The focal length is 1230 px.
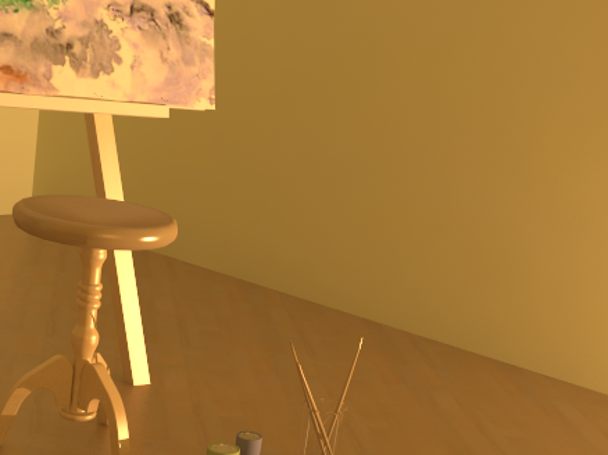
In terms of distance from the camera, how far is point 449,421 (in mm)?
3383

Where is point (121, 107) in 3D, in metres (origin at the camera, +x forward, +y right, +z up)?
(3.19, -0.45, 0.30)

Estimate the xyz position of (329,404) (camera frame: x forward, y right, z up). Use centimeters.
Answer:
(294, 6, -42)

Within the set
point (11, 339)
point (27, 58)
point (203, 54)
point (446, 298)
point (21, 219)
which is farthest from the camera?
point (446, 298)

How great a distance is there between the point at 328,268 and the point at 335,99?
1.98 feet

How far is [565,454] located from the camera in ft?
10.6

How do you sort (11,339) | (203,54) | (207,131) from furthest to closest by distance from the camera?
1. (207,131)
2. (11,339)
3. (203,54)

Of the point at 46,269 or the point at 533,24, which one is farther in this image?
the point at 46,269

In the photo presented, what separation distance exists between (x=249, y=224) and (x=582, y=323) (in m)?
1.38

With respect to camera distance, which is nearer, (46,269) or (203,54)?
(203,54)

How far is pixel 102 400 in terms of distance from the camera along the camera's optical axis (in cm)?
276

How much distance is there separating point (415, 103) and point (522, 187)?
0.49 metres

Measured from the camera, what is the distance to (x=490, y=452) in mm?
3171

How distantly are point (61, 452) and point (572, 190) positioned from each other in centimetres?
186

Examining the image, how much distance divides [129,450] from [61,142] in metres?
2.66

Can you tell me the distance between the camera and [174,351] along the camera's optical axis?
3685 mm

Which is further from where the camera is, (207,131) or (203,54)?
(207,131)

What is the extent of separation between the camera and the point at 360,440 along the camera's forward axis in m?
3.14

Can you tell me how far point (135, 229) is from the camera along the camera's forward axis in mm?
2639

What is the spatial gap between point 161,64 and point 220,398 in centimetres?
89

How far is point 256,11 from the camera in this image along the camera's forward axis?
4573 millimetres

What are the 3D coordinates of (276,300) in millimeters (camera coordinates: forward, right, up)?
(4464, -96, -263)

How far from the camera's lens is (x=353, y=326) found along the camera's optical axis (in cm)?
424
